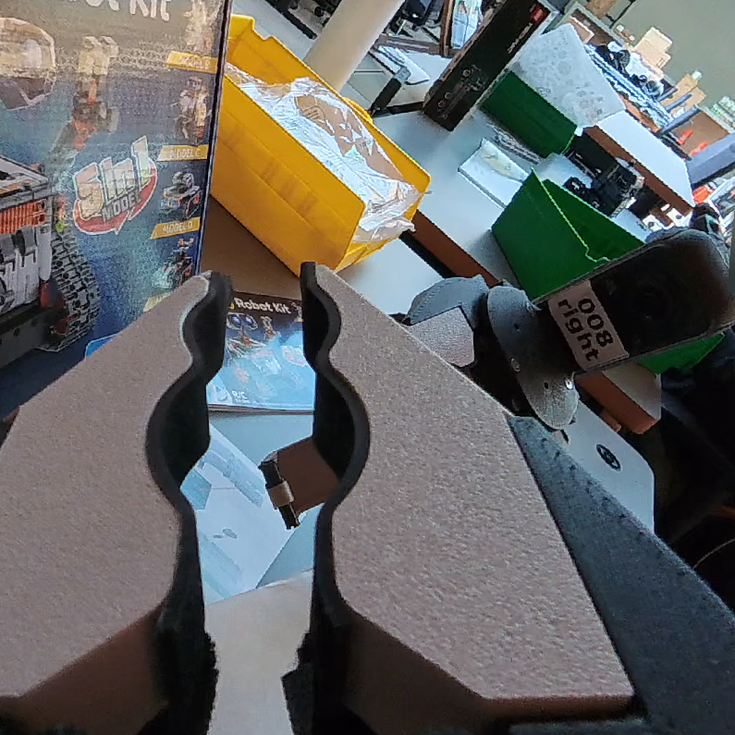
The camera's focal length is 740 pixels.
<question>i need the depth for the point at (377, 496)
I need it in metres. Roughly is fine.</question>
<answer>It's 0.09 metres away.</answer>
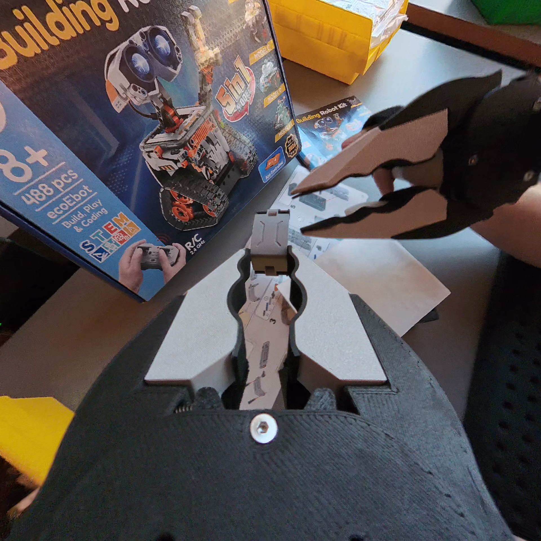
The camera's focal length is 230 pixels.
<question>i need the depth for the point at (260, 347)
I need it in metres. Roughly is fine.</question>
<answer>It's 0.27 metres away.</answer>
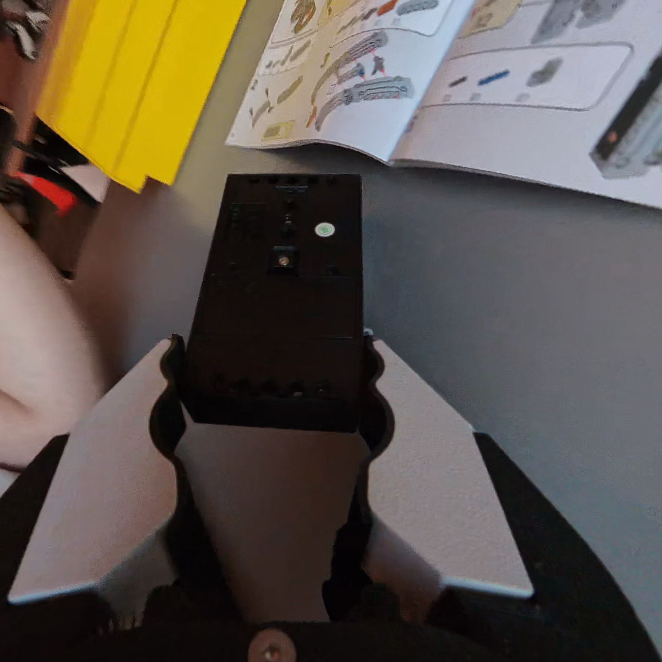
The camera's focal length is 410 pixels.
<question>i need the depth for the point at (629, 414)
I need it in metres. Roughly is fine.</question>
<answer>It's 0.11 metres away.</answer>
